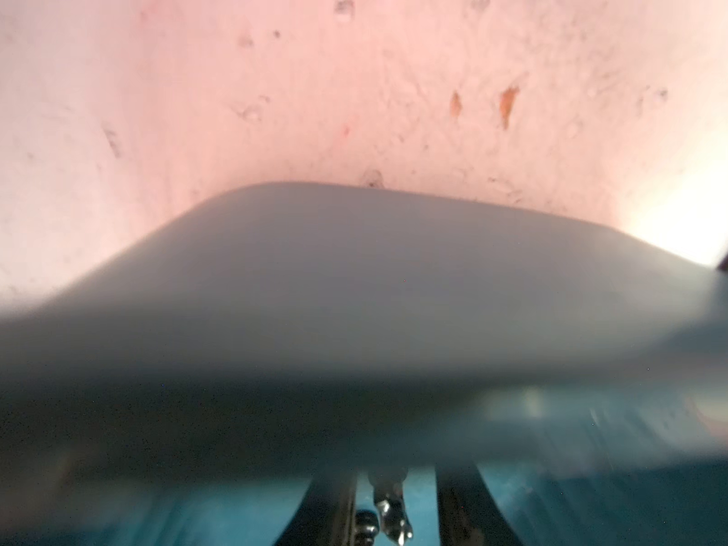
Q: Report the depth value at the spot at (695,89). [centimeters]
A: 6.5
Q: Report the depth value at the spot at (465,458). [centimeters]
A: 8.2
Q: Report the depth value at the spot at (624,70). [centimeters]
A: 6.3
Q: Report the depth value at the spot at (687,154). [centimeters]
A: 7.3
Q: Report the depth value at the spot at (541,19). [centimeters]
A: 5.8
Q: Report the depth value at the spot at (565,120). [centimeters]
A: 6.8
